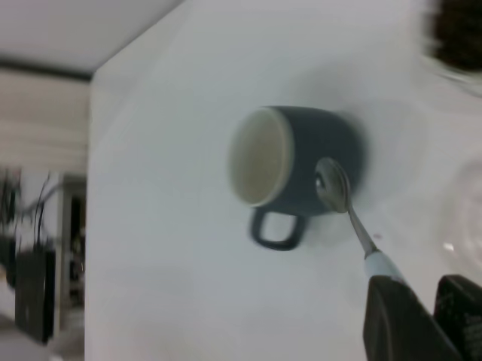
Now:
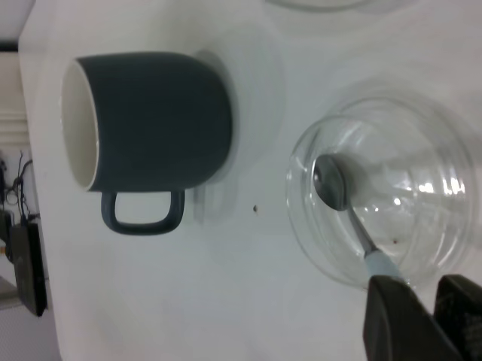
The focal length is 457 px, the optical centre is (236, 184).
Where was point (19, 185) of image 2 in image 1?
[38, 208]
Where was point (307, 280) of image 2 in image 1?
[430, 292]
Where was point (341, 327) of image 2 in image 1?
hidden
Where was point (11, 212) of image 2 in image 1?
[19, 236]
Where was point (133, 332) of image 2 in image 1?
[205, 345]
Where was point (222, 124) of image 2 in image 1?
[357, 166]
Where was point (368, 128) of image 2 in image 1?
out of view
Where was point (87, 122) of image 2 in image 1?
[252, 153]
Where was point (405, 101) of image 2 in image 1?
out of view
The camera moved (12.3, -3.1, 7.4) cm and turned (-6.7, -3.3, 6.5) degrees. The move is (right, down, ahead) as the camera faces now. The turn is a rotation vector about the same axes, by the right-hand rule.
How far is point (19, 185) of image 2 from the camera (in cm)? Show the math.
In image 1: (38, 208)
Lens distortion: small
Without the rotation = (38, 208) rotated by (6.7, 3.3, -6.5) degrees = (70, 175)
Shift in x = 70 - 19 = 51 px
Pixels from centre = 70 - 236 = -166 px
Depth = (focal length * move right - pixels from centre * move ahead) / shift = (457 * 12.3 - (-166) * 7.4) / 51 = (5621.1 - (-1228.4)) / 51 = 6849.5 / 51 = 134.3 cm
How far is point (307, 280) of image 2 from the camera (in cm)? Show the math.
In image 1: (430, 292)
Lens distortion: small
Without the rotation = (430, 292) rotated by (6.7, 3.3, -6.5) degrees = (466, 215)
Shift in x = 466 - 307 = 159 px
Pixels from centre = 466 - 236 = 230 px
Depth = (focal length * move right - pixels from centre * move ahead) / shift = (457 * 12.3 - 230 * 7.4) / 159 = (5621.1 - 1702) / 159 = 3919.1 / 159 = 24.6 cm
